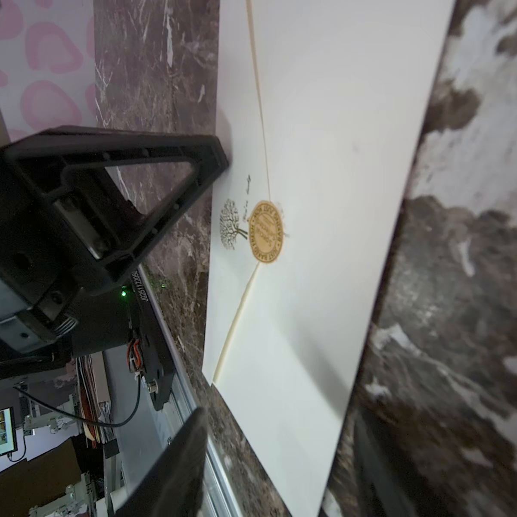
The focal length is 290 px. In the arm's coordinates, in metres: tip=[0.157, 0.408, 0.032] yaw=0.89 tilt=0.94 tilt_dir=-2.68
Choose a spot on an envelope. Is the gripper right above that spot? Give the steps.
Envelope: pixel (329, 67)
Where the gripper would land: (325, 400)
Offset right in the image ≈ 0.003 m
Offset up in the image ≈ 0.106 m
Image right, in the arm's axes = (cos(yaw), sin(yaw)) = (cos(0.89), sin(0.89)) = (0.629, 0.777)
Image up, in the arm's axes = (-sin(yaw), cos(yaw)) = (-0.777, 0.629)
Move = offset right × image right + offset up × image up = 0.003 × (0.629, 0.777) + 0.106 × (-0.777, 0.629) = (-0.080, 0.069) m
New position = tip + move = (0.157, 0.408) + (-0.080, 0.069) = (0.077, 0.477) m
Length of the move = √((-0.080)² + 0.069²) = 0.106 m
Lined up (within 0.02 m)? 0.106 ≥ 0.02, so no
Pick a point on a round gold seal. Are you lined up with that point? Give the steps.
Round gold seal: pixel (266, 221)
Where the gripper would land: (325, 400)
Offset right in the image ≈ -0.034 m
Offset up in the image ≈ 0.061 m
Image right, in the arm's axes = (cos(yaw), sin(yaw)) = (cos(0.89), sin(0.89)) = (0.629, 0.777)
Image up, in the arm's axes = (-sin(yaw), cos(yaw)) = (-0.777, 0.629)
Move = offset right × image right + offset up × image up = -0.034 × (0.629, 0.777) + 0.061 × (-0.777, 0.629) = (-0.069, 0.012) m
New position = tip + move = (0.157, 0.408) + (-0.069, 0.012) = (0.088, 0.420) m
Length of the move = √((-0.069)² + 0.012²) = 0.070 m
Lined up (within 0.02 m)? 0.070 ≥ 0.02, so no
